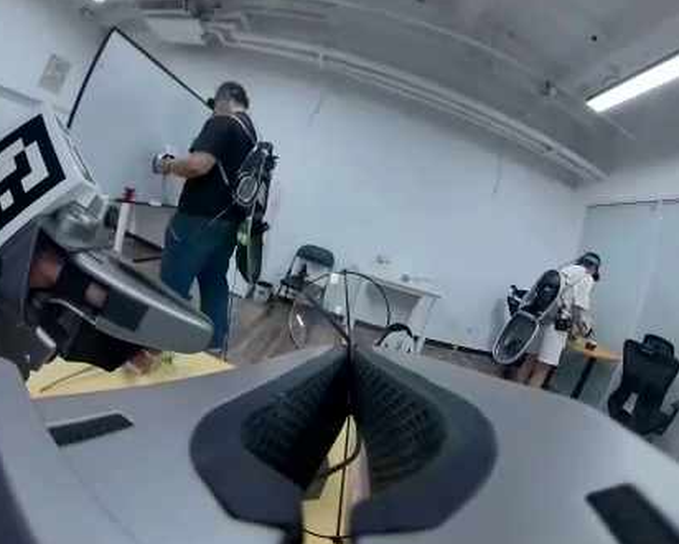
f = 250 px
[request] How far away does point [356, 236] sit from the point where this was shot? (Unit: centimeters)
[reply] 288.1
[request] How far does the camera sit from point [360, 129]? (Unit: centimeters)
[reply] 265.0
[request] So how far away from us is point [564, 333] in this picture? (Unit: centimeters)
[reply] 154.5
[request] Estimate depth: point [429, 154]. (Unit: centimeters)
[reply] 268.7
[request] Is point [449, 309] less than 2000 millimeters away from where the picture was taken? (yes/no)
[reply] no
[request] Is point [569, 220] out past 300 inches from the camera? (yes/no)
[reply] no
